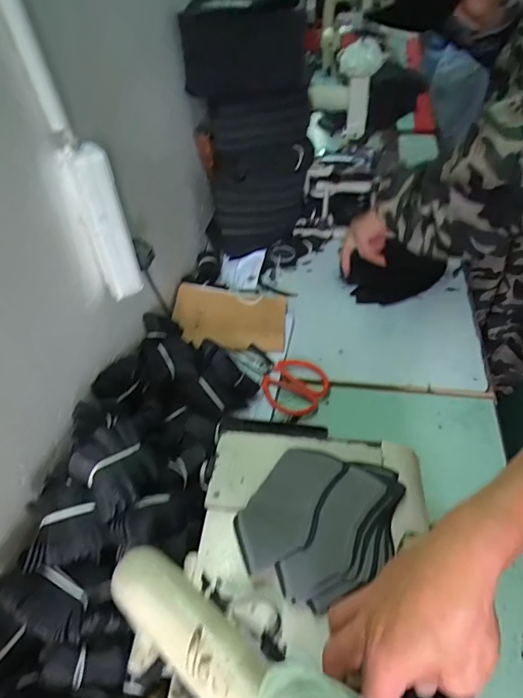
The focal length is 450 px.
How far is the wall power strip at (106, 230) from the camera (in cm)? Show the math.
Endpoints: (82, 142), (126, 297)
Actual size ≈ 18.3 cm
Apparent size = √((126 − 82)² + (297 − 142)²) = 161 px
Distance = focal length × actual size / apparent size = 450 × 18.3 / 161 = 51.1 cm
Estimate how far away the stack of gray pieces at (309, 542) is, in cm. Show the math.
Endpoints: (387, 469), (285, 599)
Actual size ≈ 15.9 cm
Apparent size = √((387 − 285)² + (599 − 469)²) = 165 px
Distance = focal length × actual size / apparent size = 450 × 15.9 / 165 = 43.4 cm
